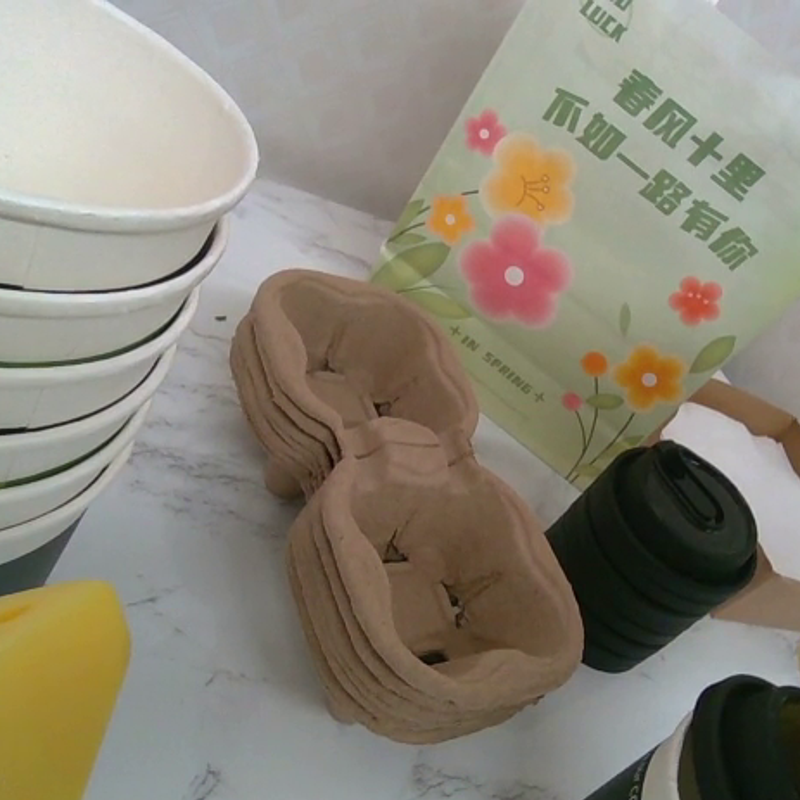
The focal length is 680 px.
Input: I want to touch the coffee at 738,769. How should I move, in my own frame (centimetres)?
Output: Should be 7.5 centimetres right, 10.3 centimetres down and 4.4 centimetres forward.
